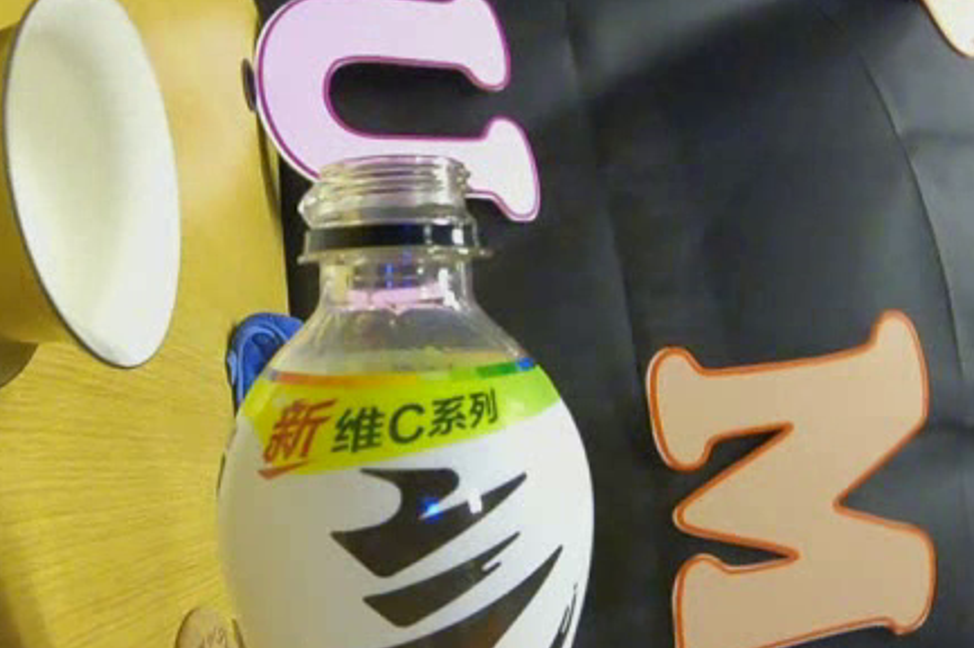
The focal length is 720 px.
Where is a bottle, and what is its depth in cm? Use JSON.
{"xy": [401, 489], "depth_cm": 8.8}
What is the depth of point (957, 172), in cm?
66.2
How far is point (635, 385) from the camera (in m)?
0.667
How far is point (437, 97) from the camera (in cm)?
66.6
